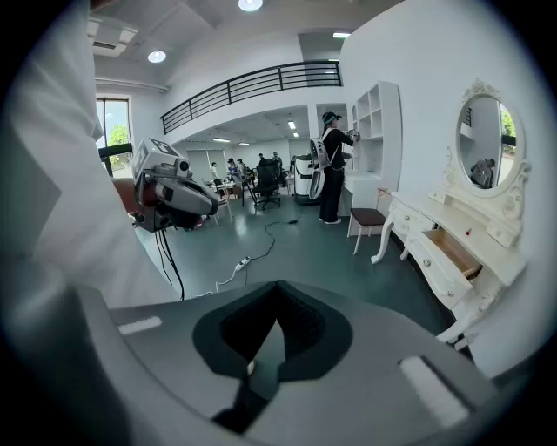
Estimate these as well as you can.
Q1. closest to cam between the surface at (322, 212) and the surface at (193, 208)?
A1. the surface at (193, 208)

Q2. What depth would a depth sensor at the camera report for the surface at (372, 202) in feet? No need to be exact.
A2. 5 ft

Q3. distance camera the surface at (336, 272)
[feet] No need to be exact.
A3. 4 ft

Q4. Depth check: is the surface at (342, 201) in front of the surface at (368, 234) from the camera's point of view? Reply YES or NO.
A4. NO

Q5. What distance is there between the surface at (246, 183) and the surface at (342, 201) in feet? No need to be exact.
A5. 7 ft

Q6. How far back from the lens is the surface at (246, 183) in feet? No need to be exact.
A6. 10 ft

